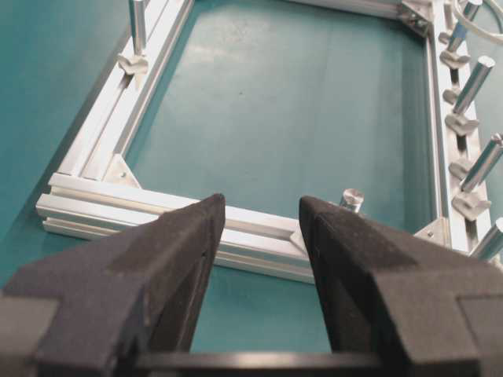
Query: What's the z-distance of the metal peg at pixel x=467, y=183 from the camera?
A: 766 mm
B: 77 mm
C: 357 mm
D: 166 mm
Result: C
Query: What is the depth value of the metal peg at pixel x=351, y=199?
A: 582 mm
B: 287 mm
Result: B
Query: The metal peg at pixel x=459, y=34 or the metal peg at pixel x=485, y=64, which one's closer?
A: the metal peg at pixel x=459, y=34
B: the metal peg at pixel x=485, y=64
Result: B
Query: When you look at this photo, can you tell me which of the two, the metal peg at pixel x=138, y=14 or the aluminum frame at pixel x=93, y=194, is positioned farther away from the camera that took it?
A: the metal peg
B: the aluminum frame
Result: A
